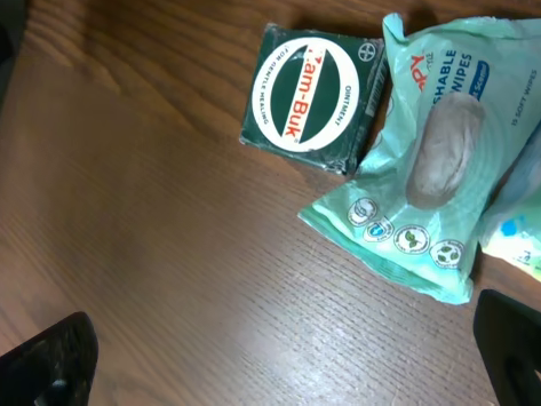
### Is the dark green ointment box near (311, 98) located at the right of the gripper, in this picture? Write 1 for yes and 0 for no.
1

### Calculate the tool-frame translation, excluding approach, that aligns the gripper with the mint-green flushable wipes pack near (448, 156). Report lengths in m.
It's 0.068 meters right and 0.026 meters up in the gripper's frame.

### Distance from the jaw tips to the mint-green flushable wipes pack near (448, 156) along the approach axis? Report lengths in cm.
6.6 centimeters forward.

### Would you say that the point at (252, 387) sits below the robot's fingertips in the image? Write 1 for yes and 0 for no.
1.

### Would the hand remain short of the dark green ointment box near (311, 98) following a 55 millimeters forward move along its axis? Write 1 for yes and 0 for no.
1

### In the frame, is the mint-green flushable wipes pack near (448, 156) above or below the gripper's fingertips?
The mint-green flushable wipes pack near (448, 156) appears above the gripper's fingertips in the frame.

